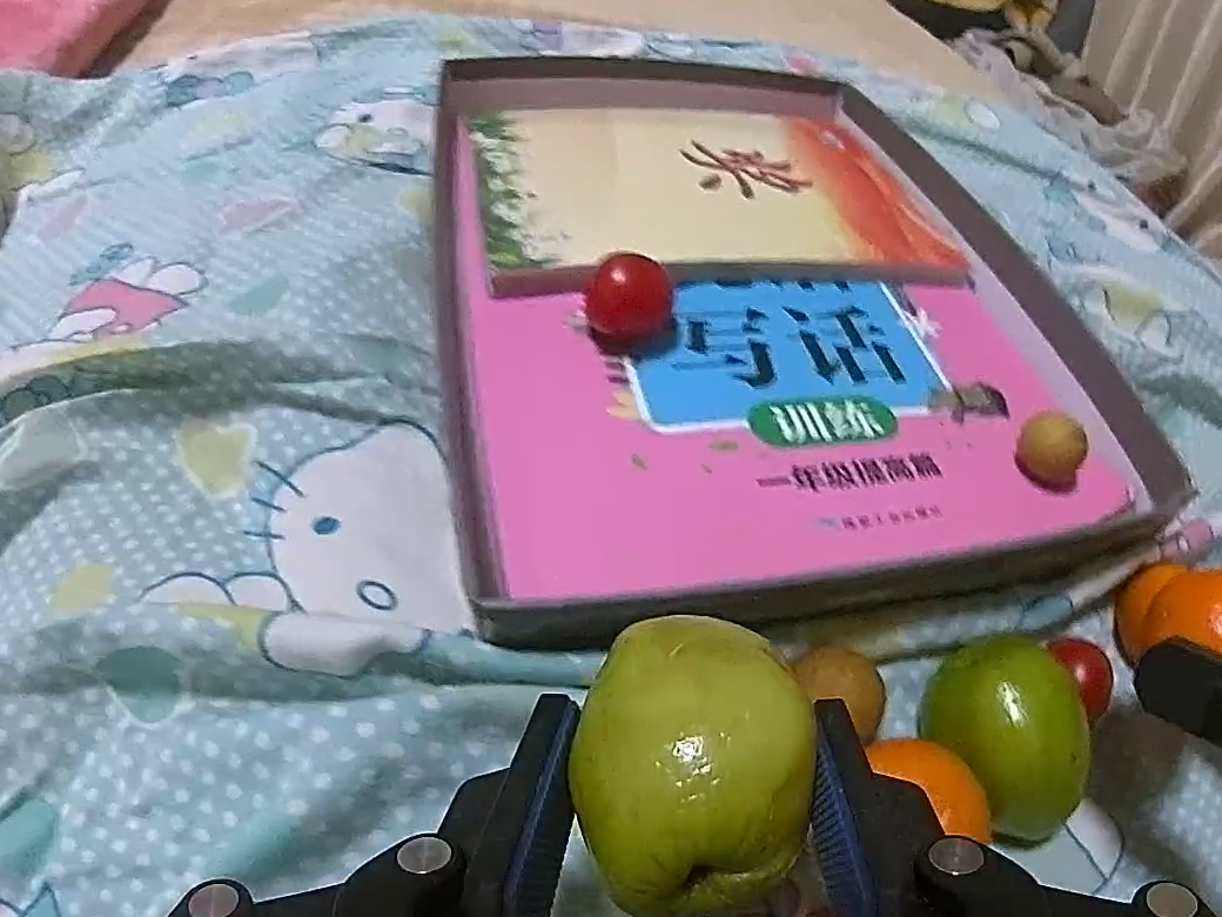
Depth reading at the red tomato near (1088, 668) in cm? Number only. 18.2
The green apple near (697, 736) width in cm? Number only. 3.6
Estimate the distance from the camera to the light blue cartoon-print blanket near (240, 561). Measure in cm. Number only. 16.2
Determine the distance from the red tomato near (1088, 668) to the light blue cartoon-print blanket near (240, 561). Measure in cm. Number only. 23.3
